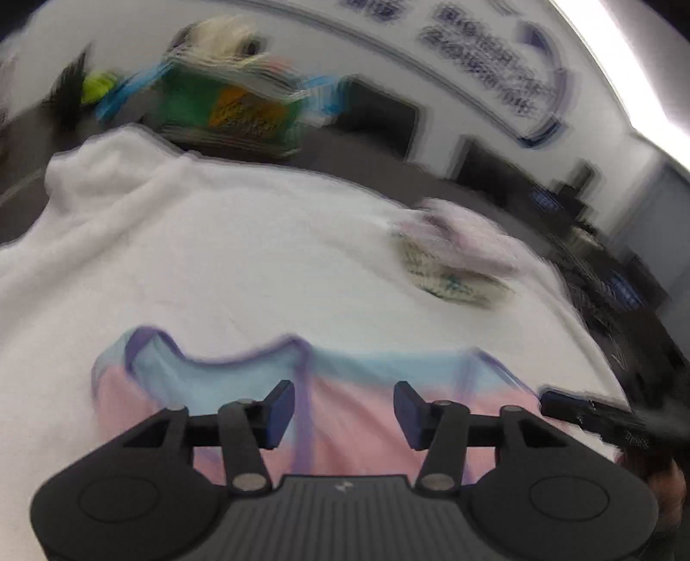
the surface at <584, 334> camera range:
24.6 in.
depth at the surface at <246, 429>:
3.2 in.
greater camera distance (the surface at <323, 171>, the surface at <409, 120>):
The surface at <409, 120>.
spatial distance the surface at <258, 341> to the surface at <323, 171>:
17.3 in.
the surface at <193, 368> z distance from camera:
8.5 in.
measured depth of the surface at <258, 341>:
10.4 in.
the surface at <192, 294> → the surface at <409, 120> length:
63.2 in.
